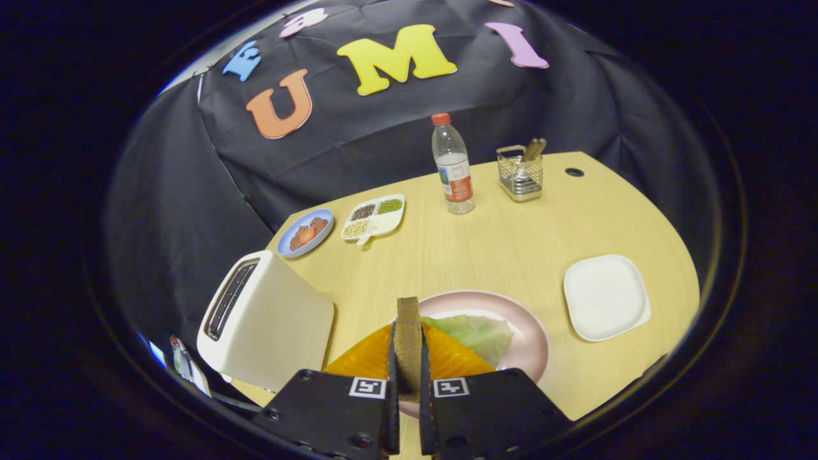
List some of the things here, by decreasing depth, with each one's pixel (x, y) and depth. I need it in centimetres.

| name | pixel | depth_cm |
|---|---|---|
| white divided tray | [378, 224] | 46.8 |
| metal wire basket | [521, 181] | 37.9 |
| clear plastic bottle | [449, 151] | 33.8 |
| pink plate | [528, 348] | 16.9 |

